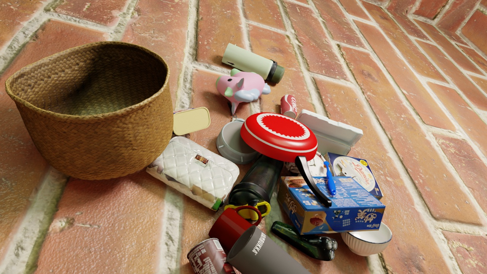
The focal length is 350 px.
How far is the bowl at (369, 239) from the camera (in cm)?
83.5
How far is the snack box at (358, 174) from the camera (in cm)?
102.0
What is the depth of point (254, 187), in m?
0.797
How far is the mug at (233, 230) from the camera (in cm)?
73.0
